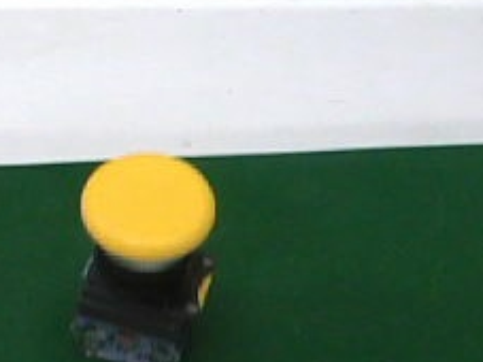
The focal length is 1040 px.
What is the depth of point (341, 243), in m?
0.382
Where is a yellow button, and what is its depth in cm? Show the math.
Position in the image: (145, 203)
Opposite edges: (81, 208), (213, 208)
Size in pixels = 213 − 81 = 132 px
Actual size ≈ 3.8 cm
Depth = focal length × actual size ÷ size in pixels = 1040 × 3.8 ÷ 132 = 29.9 cm
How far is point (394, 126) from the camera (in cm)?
51.5
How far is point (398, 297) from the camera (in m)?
0.369
